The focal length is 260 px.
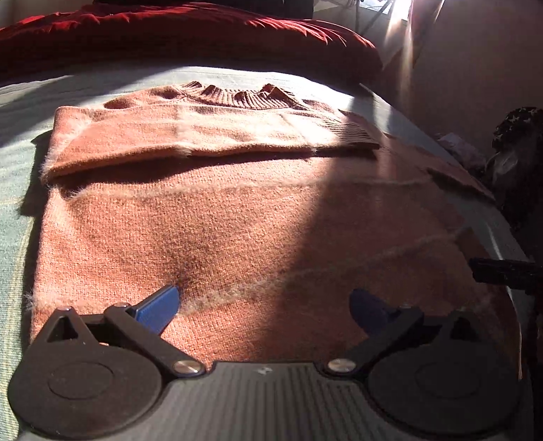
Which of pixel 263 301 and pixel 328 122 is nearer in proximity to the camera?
pixel 263 301

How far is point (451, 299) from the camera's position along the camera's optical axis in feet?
0.61

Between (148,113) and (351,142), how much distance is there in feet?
0.82

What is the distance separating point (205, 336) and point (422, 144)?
0.65 meters

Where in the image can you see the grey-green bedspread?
(6, 173)

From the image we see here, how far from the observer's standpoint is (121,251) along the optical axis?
138 mm

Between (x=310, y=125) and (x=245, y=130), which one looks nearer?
(x=245, y=130)

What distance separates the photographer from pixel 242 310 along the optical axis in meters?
0.14

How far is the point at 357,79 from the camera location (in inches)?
32.85

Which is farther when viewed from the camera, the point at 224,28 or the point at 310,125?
the point at 224,28

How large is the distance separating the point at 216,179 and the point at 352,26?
2669mm

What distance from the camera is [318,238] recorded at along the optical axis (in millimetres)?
192

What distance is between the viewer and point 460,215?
30.3 cm

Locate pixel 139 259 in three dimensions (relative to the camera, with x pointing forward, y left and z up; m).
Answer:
(0.139, 0.077, -0.022)

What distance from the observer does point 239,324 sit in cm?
13.1

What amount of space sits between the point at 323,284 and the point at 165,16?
0.70 m

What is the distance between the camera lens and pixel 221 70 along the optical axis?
48.2cm

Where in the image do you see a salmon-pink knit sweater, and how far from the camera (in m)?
(252, 215), 0.190 m

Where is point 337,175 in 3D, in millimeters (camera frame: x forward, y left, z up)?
(261, -68, 46)
